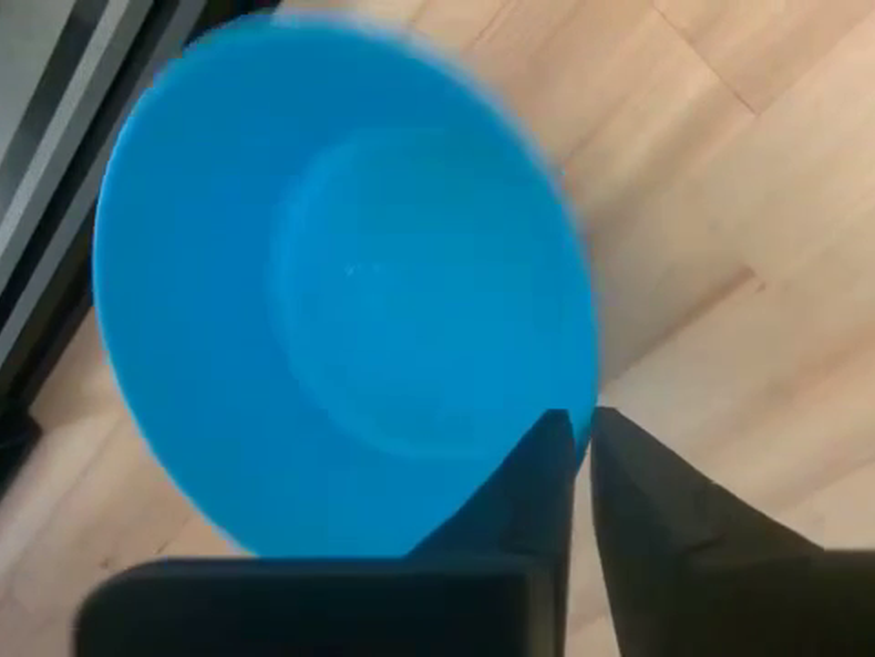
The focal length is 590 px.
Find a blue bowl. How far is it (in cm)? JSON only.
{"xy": [343, 300], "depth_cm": 15.4}
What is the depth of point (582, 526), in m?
0.16
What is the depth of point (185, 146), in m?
0.12
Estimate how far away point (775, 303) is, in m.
0.13
